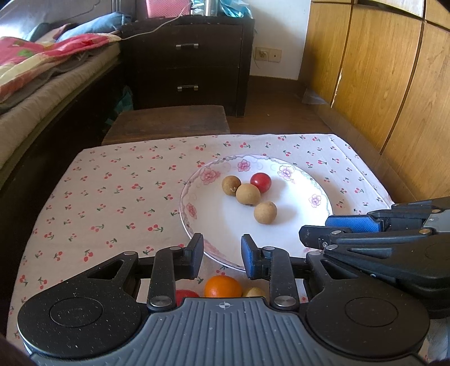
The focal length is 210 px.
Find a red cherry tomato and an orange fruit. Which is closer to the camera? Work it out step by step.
Red cherry tomato: at (260, 179), depth: about 27.5 cm
Orange fruit: at (219, 286), depth: about 17.2 cm
Depths: 17.2 < 27.5
Closer to the camera: orange fruit
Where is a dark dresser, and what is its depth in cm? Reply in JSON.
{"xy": [196, 60], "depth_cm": 75.5}
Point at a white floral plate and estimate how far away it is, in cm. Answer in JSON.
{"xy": [210, 212], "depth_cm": 25.6}
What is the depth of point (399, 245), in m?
0.07
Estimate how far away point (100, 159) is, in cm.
34.0
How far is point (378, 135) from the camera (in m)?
0.65
